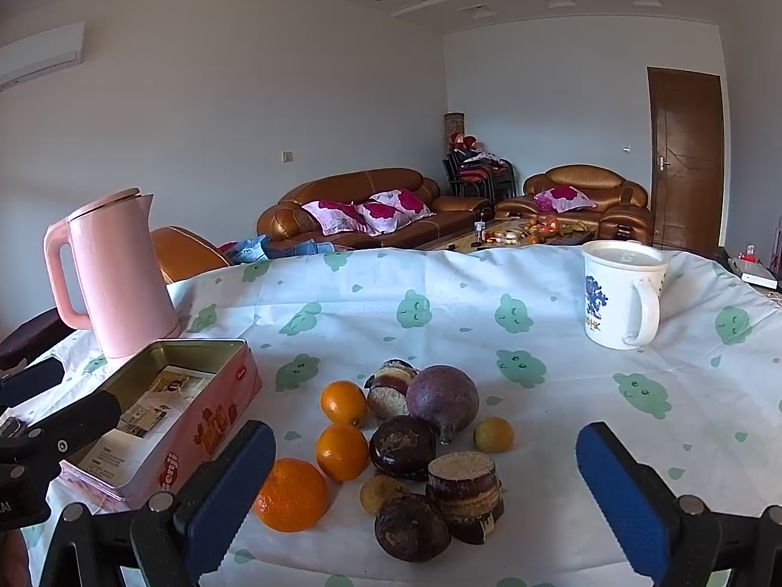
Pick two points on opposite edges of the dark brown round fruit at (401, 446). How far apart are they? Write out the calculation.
True size ≈ 4.3 cm
Endpoints: (369, 441), (436, 452)
Apparent size = √((436 - 369)² + (452 - 441)²) = 68 px
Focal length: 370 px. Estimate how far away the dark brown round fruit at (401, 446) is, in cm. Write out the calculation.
Distance from the camera = focal length × true size / apparent size = 370 × 4.3 / 68 = 23.4 cm
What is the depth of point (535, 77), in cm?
346.6
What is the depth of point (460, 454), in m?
0.202
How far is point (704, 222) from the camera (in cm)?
303.8
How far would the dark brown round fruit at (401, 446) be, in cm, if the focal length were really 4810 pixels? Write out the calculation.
Distance from the camera = focal length × true size / apparent size = 4810 × 4.3 / 68 = 304.2 cm
